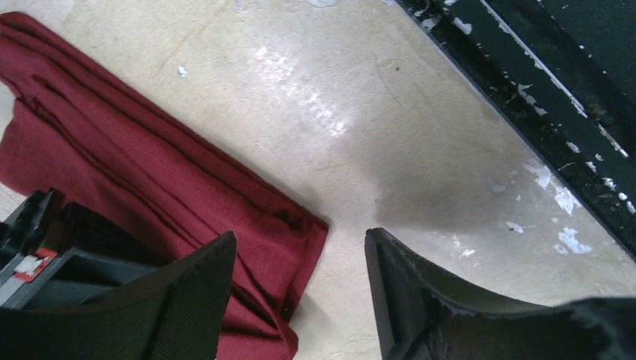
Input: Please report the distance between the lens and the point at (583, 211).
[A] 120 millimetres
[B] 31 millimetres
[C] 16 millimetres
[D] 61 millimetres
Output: [A] 120 millimetres
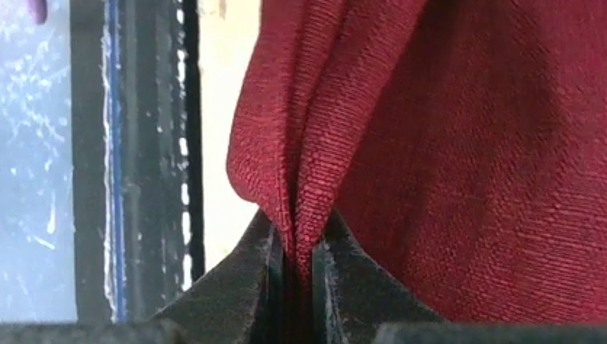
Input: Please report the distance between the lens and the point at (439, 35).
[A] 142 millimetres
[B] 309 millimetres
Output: [A] 142 millimetres
